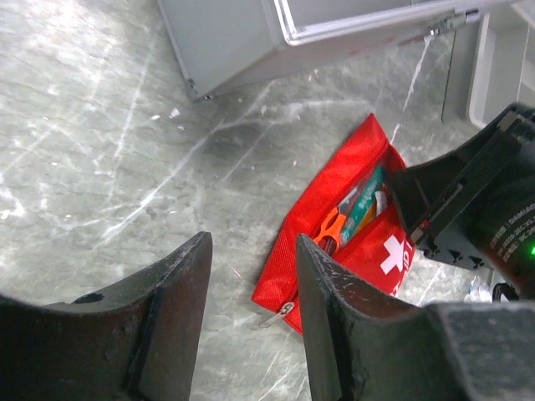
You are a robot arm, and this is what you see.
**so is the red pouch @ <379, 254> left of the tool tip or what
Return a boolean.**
False

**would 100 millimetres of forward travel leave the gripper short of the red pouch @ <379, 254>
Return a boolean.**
False

